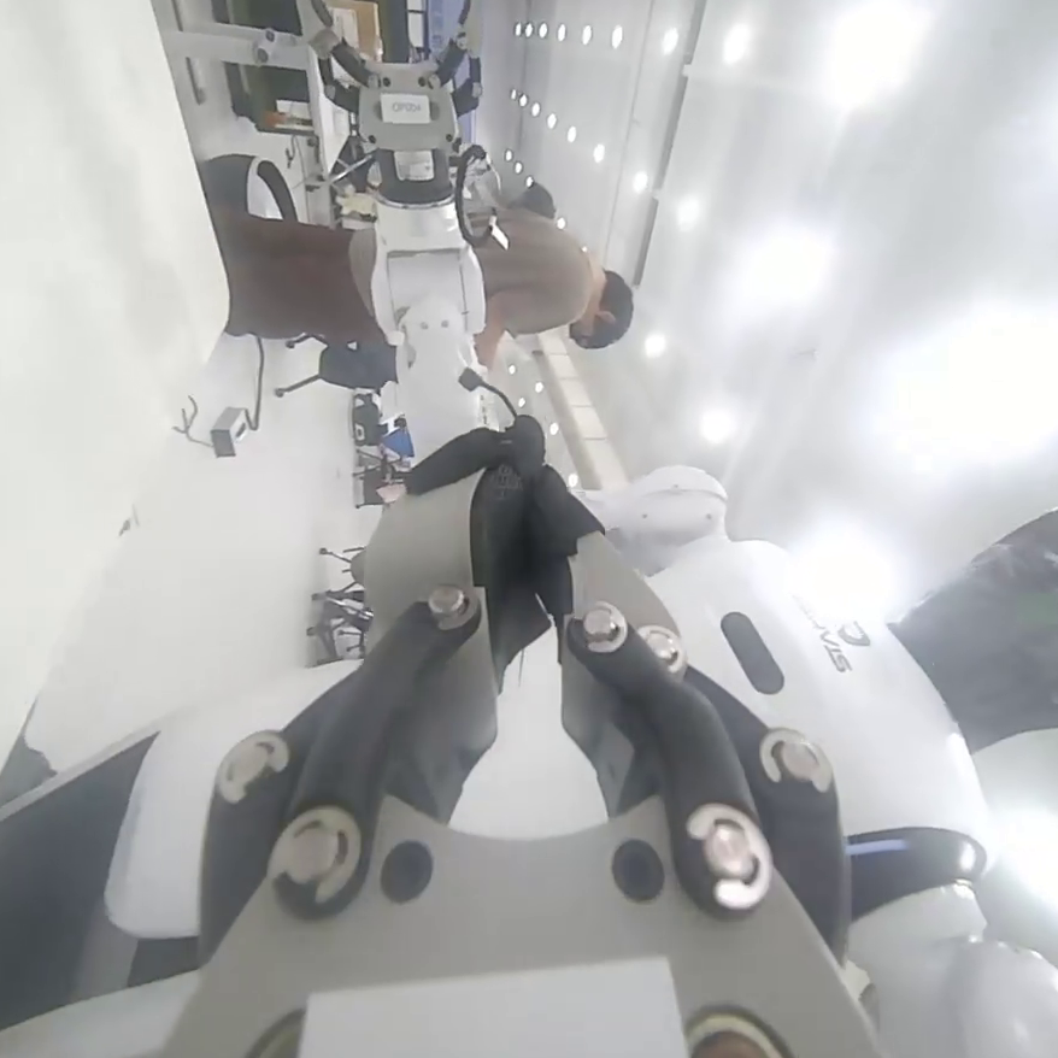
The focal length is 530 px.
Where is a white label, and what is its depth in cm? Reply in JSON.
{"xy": [585, 1046], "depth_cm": 4.5}
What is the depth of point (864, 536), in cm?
452.1
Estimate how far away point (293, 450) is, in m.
3.289
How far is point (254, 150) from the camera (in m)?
2.665
